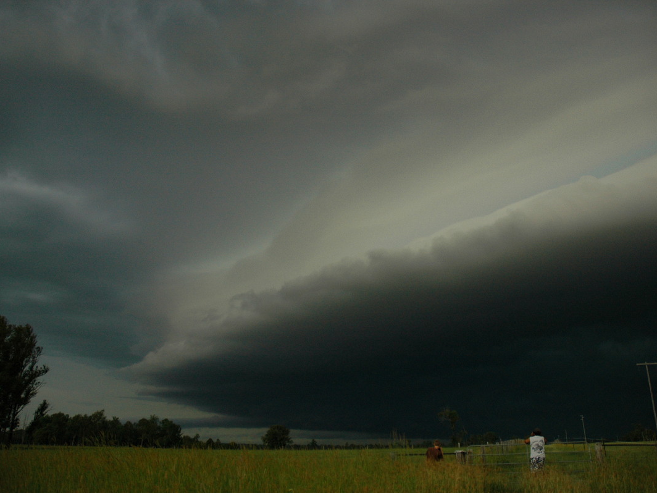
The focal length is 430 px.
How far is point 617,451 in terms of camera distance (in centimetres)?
2961

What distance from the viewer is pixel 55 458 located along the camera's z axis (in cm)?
1381

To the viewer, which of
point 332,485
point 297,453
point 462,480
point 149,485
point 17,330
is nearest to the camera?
point 149,485

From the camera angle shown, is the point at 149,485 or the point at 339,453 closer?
the point at 149,485

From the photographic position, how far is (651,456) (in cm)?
2153

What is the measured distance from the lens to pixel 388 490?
12.3 metres

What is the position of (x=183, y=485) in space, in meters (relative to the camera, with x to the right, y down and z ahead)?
(-3.27, 5.42, 9.93)

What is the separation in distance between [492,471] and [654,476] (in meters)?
7.09

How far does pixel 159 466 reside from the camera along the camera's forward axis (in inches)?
450

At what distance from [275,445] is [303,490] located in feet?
11.1

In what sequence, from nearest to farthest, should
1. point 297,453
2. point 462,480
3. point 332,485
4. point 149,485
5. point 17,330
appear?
point 149,485
point 332,485
point 462,480
point 297,453
point 17,330

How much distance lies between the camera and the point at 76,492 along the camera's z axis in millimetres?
9590

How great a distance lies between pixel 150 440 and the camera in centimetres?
1508

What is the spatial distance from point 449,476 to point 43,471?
12.5 m

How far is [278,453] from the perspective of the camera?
52.8 ft

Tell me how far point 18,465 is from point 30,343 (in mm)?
49203

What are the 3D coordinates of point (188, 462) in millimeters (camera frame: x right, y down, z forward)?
(-3866, 5981, 12150)

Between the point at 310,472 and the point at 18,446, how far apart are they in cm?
1284

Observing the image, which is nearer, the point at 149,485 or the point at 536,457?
the point at 149,485

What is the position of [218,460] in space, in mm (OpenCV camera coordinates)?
(-3208, 6249, 12781)

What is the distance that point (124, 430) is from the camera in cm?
7390

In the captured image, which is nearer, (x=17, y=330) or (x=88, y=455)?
(x=88, y=455)

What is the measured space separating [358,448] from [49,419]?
81.3 metres
